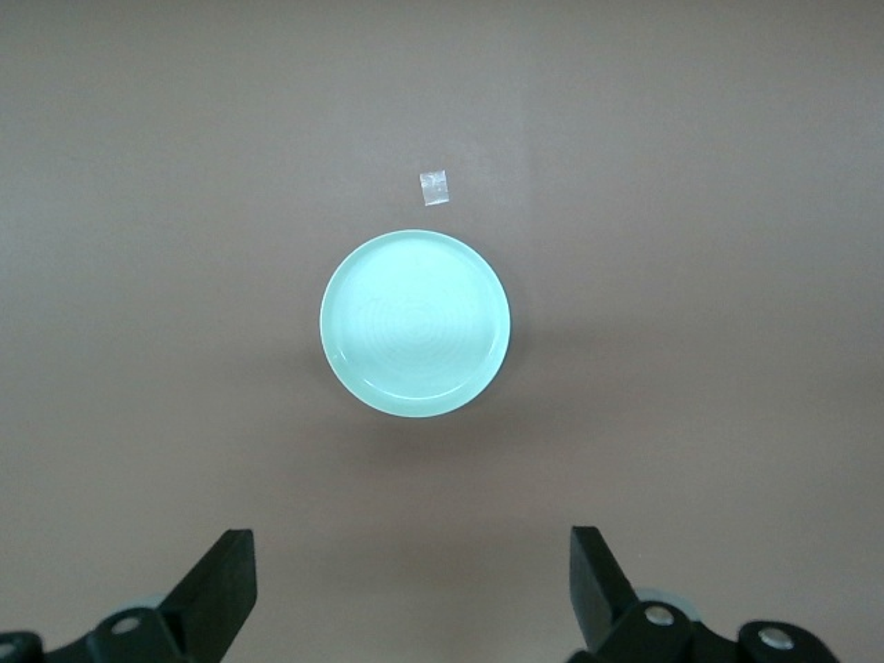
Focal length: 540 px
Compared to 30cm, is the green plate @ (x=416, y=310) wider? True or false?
false

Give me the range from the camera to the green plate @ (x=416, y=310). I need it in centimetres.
About 53.3cm from the camera.

